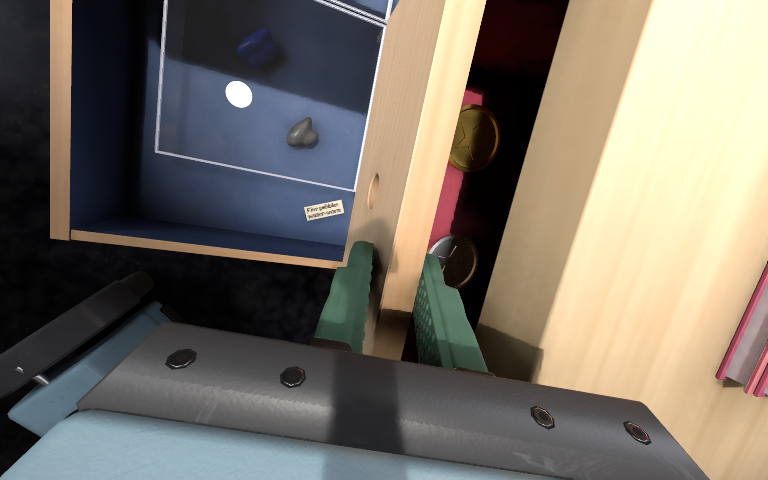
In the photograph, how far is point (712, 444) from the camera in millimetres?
162

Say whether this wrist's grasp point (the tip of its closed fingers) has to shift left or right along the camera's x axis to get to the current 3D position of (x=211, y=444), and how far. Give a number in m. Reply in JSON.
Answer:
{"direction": "left", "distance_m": 0.030}

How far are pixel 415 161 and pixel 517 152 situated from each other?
16.3 cm

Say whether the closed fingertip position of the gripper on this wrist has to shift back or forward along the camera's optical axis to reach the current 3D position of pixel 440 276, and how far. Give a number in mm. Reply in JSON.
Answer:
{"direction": "back", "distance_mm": 22}

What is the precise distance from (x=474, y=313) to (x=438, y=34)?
22.5 centimetres

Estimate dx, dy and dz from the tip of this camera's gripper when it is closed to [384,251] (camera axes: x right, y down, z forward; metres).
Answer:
(-0.004, -0.007, -0.017)

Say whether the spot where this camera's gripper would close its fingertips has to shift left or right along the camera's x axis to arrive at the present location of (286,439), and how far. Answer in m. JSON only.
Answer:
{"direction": "left", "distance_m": 0.020}

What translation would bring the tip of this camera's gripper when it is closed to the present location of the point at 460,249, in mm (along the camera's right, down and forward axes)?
(60, -4, 92)

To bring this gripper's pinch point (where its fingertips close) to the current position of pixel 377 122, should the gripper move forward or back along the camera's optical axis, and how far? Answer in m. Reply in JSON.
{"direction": "forward", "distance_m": 0.034}

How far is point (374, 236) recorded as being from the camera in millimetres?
155

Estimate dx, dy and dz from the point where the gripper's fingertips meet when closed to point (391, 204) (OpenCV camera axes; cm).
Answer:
(-0.1, -2.9, -1.7)

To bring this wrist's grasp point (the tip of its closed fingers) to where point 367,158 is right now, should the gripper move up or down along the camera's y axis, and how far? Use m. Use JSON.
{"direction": "up", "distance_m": 0.069}

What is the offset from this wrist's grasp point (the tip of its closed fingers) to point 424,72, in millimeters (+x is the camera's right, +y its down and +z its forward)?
(12, -82, -33)

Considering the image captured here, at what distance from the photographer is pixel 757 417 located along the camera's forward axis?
170 mm

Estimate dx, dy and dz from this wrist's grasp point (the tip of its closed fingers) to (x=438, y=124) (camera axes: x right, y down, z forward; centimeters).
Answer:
(1.8, -6.0, -3.4)

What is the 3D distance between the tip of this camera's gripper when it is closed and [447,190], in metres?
0.107

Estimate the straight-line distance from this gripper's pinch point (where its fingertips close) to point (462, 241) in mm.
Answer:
111

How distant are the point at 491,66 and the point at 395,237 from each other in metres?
0.171

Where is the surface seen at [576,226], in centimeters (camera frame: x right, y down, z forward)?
(6.7, -0.5, 10.1)

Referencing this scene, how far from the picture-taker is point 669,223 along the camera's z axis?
111 millimetres
